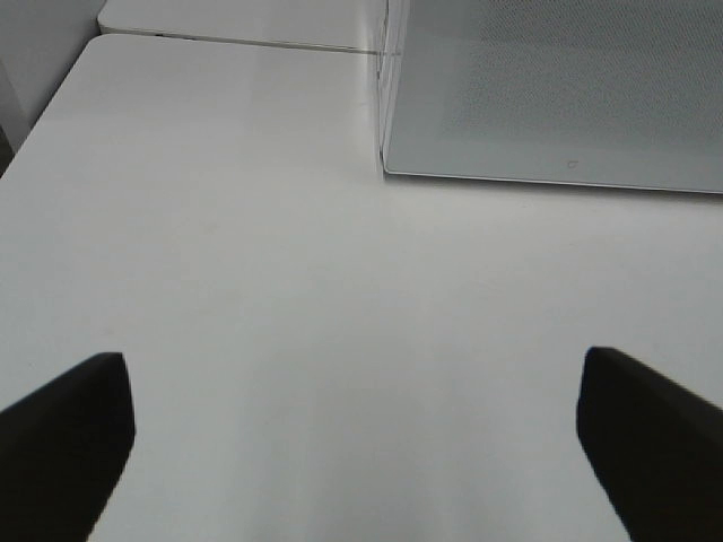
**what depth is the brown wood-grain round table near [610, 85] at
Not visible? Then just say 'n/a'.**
n/a

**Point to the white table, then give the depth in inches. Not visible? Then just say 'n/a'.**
[227, 226], 19.0 in

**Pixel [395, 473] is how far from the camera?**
13.8 in

